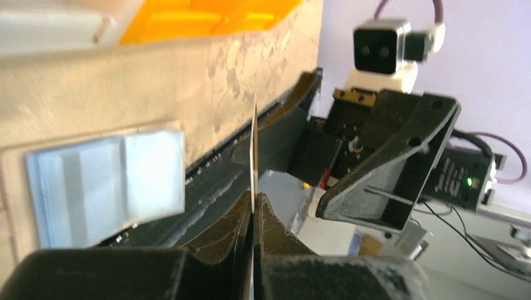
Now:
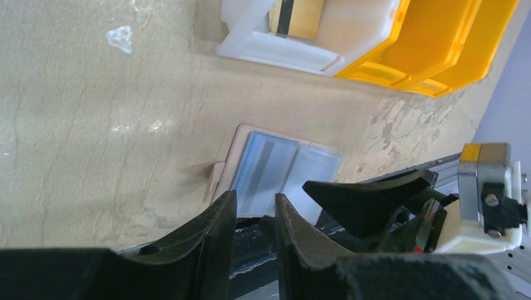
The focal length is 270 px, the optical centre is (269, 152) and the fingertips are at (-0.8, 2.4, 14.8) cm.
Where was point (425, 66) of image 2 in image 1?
[238, 1]
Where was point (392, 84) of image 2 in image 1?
[209, 30]
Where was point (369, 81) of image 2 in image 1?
[177, 36]
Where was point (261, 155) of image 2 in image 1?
[65, 173]
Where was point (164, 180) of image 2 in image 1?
out of view
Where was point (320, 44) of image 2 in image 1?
[73, 4]
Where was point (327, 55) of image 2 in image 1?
[88, 21]
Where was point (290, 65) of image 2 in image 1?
[33, 49]
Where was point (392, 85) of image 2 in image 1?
[211, 32]
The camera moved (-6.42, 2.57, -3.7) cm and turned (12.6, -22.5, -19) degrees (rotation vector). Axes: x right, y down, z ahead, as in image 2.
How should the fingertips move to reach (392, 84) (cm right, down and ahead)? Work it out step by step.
In image 1: (209, 30)
Lens distortion: small
Without the rotation = (209, 30) rotated by (-12.6, 22.5, 19) degrees = (347, 100)
Parallax in x = 347 - 392 = -45 px
Pixels from centre = 347 - 269 = 78 px
Depth = (focal length · move right - pixels from centre · move ahead) / parallax = (270 · (-6.42) - 78 · (-3.7)) / (-45) = (-1733.4 - (-288.6)) / (-45) = -1444.8 / (-45) = 32.1 cm
Right of the camera = (x - centre x) · depth / focal length = (392 - 269) · 32.1 / 270 = 14.6 cm
Down from the camera = (y - centre y) · depth / focal length = (84 - 152) · 32.1 / 270 = -8.1 cm
Offset = (right, down, depth) - fingertips = (14.6, -8.1, 32.1) - (-0.8, 2.4, 14.8) = (15.4, -10.5, 17.3) cm
Between the fingers? no
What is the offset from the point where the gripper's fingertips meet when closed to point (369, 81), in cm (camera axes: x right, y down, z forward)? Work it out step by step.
In image 1: (177, 36)
Lens distortion: small
Without the rotation = (177, 36) rotated by (-12.6, 22.5, 19) degrees = (316, 99)
Parallax in x = 316 - 369 = -53 px
Pixels from centre = 316 - 269 = 47 px
Depth = (focal length · move right - pixels from centre · move ahead) / parallax = (270 · (-6.42) - 47 · (-3.7)) / (-53) = (-1733.4 - (-173.9)) / (-53) = -1559.5 / (-53) = 29.4 cm
Right of the camera = (x - centre x) · depth / focal length = (369 - 269) · 29.4 / 270 = 10.9 cm
Down from the camera = (y - centre y) · depth / focal length = (81 - 152) · 29.4 / 270 = -7.7 cm
Offset = (right, down, depth) - fingertips = (10.9, -7.7, 29.4) - (-0.8, 2.4, 14.8) = (11.7, -10.1, 14.6) cm
Between the fingers? no
